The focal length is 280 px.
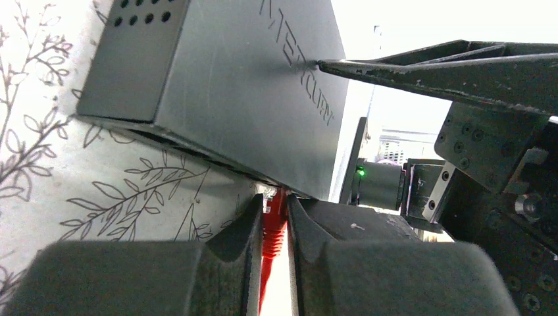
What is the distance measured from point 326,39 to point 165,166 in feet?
0.34

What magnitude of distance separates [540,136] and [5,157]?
18.0 centimetres

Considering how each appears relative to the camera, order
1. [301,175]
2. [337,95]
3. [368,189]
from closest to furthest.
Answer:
[301,175], [337,95], [368,189]

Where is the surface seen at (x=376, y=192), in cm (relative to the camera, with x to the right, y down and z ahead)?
(12.6, 4.1, 37.3)

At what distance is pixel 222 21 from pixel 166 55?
0.02 meters

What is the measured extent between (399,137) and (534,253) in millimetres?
693

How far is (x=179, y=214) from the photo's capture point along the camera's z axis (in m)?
0.10

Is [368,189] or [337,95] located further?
[368,189]

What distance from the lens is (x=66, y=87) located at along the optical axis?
0.06m

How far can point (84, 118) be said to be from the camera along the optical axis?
65mm

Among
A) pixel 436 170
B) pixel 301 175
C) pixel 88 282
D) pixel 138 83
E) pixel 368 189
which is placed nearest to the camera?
pixel 88 282

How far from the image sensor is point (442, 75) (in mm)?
106

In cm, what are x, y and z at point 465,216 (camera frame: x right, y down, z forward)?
(10.6, 3.1, 16.0)

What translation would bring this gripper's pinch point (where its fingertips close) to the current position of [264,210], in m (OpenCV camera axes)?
(-0.007, 0.008, 0.004)

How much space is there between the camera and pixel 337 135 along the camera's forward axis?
0.20 metres

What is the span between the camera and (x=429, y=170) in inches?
13.42

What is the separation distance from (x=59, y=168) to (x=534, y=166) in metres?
0.17

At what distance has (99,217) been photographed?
72 mm

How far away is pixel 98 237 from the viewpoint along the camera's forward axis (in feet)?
0.24

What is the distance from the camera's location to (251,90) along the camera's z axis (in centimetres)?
8.7

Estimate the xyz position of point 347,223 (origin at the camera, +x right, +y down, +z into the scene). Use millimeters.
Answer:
(36, 33, 151)

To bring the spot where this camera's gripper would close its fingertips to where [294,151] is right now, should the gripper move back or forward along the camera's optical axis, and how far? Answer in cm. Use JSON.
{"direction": "back", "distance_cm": 2.1}

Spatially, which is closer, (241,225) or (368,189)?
(241,225)

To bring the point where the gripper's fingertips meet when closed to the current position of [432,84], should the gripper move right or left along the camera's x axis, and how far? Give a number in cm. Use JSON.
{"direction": "right", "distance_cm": 6.1}

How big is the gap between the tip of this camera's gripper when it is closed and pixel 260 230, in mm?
38

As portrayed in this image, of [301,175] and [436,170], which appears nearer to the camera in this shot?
[301,175]

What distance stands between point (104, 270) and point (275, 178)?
8.5 cm
